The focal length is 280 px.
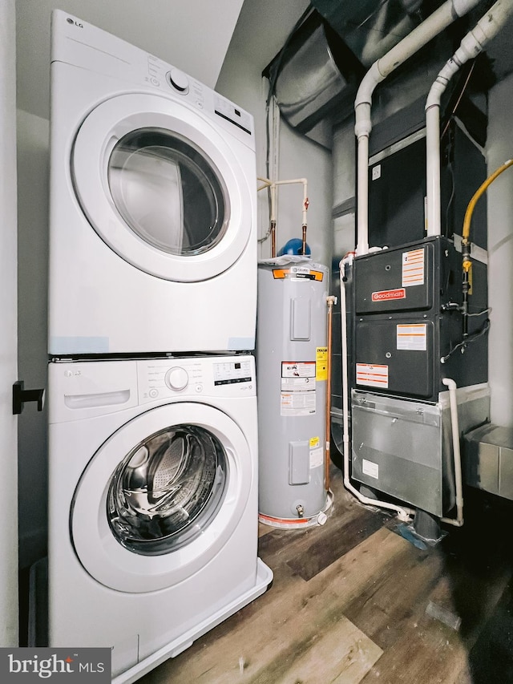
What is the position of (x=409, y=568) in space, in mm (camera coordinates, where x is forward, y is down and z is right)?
(1055, 860, 582)

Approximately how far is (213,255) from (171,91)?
47cm

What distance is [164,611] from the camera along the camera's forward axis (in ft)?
2.38

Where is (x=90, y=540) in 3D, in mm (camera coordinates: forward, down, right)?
(624, 444, -373)

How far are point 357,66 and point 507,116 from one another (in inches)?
35.7

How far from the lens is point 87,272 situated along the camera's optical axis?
2.10 ft

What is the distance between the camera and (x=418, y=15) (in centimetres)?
131

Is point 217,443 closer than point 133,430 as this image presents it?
No

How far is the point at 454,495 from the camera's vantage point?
1.26 metres

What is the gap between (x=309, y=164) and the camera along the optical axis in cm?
203

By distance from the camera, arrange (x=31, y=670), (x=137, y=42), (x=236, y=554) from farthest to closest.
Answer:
(x=137, y=42) → (x=236, y=554) → (x=31, y=670)

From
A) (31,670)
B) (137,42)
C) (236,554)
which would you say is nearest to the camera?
(31,670)

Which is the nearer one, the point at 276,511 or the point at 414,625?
the point at 414,625

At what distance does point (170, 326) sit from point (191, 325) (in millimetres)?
58

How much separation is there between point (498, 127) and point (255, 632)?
2648mm

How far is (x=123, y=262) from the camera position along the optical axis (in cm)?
69

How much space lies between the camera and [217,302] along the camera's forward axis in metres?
0.83

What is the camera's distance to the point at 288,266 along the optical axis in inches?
48.6

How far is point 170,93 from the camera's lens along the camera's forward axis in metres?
0.78

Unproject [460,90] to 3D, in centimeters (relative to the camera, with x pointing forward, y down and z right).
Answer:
(142, -128, 104)

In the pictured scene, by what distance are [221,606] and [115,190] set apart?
1.23 metres

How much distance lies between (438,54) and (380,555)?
2.41 m

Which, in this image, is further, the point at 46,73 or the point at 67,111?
the point at 46,73
